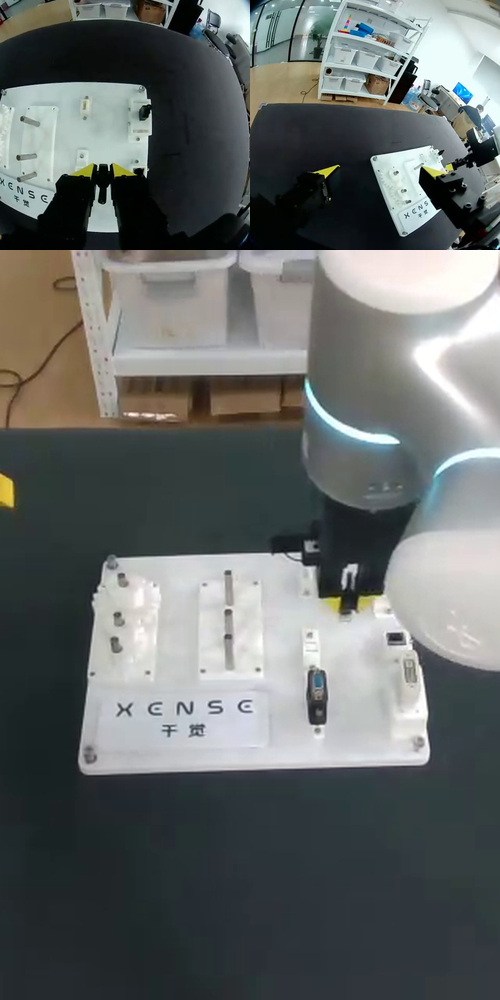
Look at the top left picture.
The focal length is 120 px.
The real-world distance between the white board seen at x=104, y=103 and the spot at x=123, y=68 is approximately 3.2 in.
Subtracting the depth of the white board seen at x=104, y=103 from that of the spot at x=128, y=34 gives 1.8 in.
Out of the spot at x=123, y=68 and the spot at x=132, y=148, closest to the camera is the spot at x=132, y=148.
